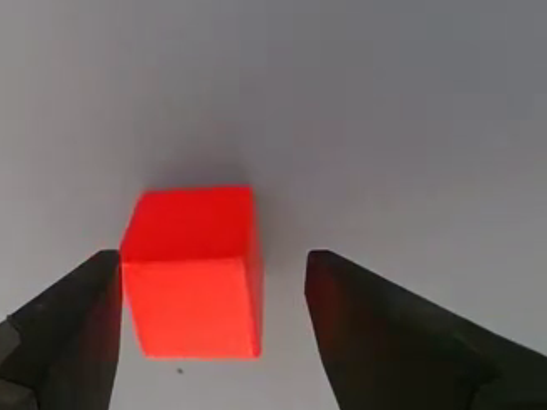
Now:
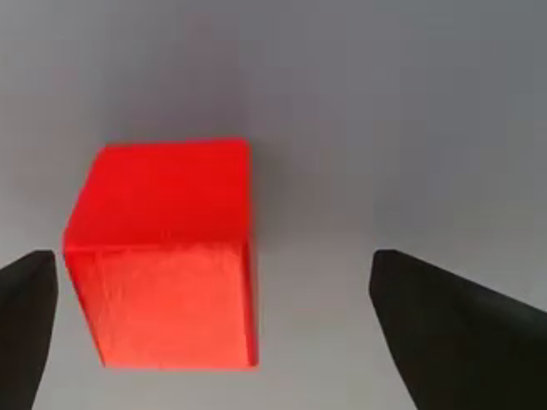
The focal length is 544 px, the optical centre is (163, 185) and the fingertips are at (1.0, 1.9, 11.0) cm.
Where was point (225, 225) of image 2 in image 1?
[233, 247]
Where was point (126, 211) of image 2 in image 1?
[162, 239]
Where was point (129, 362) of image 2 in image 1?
[165, 354]
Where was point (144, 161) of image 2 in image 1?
[175, 203]
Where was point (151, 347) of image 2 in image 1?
[181, 342]
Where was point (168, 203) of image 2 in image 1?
[192, 233]
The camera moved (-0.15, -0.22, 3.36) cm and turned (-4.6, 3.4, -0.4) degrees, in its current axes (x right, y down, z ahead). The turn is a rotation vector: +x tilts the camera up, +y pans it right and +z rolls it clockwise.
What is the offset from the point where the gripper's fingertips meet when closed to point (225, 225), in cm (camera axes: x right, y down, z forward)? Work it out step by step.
Same point in image 1: (233, 247)
Lens distortion: small
With the camera's turn undone = (233, 247) rotated by (4.6, -3.4, 0.4) degrees = (200, 203)
Parallax in x = 200 - 225 = -25 px
Pixels from centre = 200 - 163 = 37 px
Depth = (focal length · move right - pixels from centre · move ahead) / parallax = (544 · (-0.15) - 37 · 3.36) / (-25) = (-81.6 - 124.32) / (-25) = -205.92 / (-25) = 8.2 cm
Right of the camera = (x - centre x) · depth / focal length = (225 - 163) · 8.2 / 544 = 0.9 cm
Down from the camera = (y - centre y) · depth / focal length = (225 - 185) · 8.2 / 544 = 0.6 cm
From the fingertips = (right, down, depth) - fingertips = (0.9, 0.6, 8.2) - (1.0, 1.9, 11.0) = (-0.1, -1.3, -2.8) cm
Would the fingertips close on that exact spot? no
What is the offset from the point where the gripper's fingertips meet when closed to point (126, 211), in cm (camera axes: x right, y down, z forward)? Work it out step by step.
Same point in image 1: (162, 239)
Lens distortion: small
With the camera's turn undone = (162, 239) rotated by (4.6, -3.4, 0.4) degrees = (130, 195)
Parallax in y = 195 - 211 = -16 px
Pixels from centre = 195 - 185 = 10 px
Depth = (focal length · move down - pixels from centre · move ahead) / parallax = (544 · (-0.22) - 10 · 3.36) / (-16) = (-119.68 - 33.6) / (-16) = -153.28 / (-16) = 9.6 cm
Right of the camera = (x - centre x) · depth / focal length = (126 - 163) · 9.6 / 544 = -0.7 cm
Down from the camera = (y - centre y) · depth / focal length = (211 - 185) · 9.6 / 544 = 0.5 cm
From the fingertips = (right, down, depth) - fingertips = (-0.7, 0.5, 9.6) - (1.0, 1.9, 11.0) = (-1.7, -1.4, -1.4) cm
Would the fingertips close on that exact spot? no
